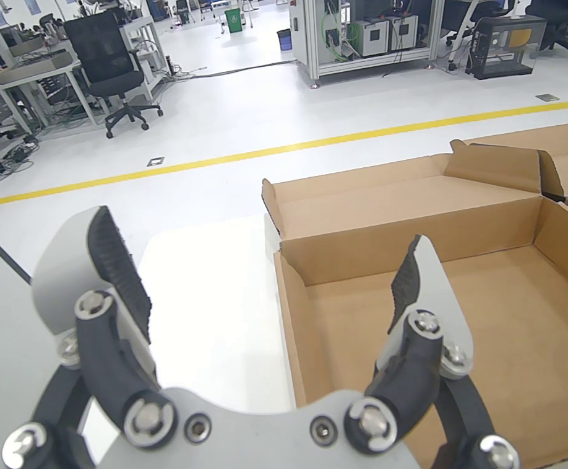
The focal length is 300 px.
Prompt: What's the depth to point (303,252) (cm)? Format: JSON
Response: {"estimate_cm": 35.1}

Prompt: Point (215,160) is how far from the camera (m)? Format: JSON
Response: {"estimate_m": 2.100}

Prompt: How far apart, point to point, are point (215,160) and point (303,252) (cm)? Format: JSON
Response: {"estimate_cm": 190.7}

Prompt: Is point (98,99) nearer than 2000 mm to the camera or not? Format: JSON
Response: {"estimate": false}

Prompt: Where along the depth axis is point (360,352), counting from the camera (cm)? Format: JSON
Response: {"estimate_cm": 30.3}

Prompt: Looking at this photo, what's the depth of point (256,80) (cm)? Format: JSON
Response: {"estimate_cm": 330.8}

